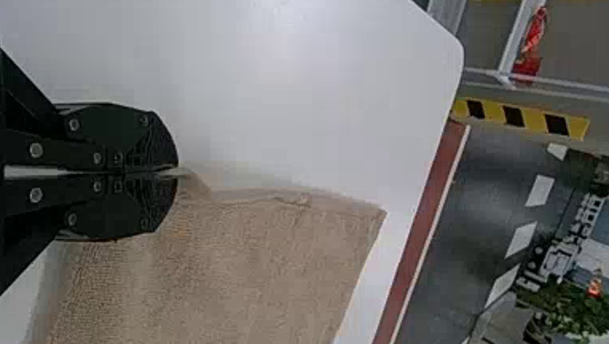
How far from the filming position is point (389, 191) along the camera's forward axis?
42.2cm

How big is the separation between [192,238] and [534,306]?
29.400 feet

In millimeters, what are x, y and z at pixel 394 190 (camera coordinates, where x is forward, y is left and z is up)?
(428, -110, -23)

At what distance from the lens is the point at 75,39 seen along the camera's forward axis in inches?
6.24

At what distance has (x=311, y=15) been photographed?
0.254 m

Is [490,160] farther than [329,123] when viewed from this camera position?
Yes

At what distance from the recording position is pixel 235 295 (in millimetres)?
275

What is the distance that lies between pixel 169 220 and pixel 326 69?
16.8cm

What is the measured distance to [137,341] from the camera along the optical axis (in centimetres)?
23.3

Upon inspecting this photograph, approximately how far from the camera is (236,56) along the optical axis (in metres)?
0.222

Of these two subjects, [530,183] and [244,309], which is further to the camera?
[530,183]

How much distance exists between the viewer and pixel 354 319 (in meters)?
0.464

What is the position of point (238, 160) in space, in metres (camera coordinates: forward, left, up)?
(0.249, 0.048, 0.009)

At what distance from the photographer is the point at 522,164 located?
456.4 centimetres

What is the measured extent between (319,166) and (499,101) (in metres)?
1.874

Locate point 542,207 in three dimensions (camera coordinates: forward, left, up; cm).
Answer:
(700.3, -476.4, -71.9)

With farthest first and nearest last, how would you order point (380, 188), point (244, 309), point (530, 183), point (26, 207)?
point (530, 183), point (380, 188), point (244, 309), point (26, 207)

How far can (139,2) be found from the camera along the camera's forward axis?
0.568ft

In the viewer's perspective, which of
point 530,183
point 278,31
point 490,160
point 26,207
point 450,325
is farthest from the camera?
point 530,183

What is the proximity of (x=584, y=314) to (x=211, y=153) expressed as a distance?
9.476 metres

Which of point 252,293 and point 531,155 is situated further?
point 531,155

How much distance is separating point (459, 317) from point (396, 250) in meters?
5.060

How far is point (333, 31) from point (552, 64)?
6.219 feet
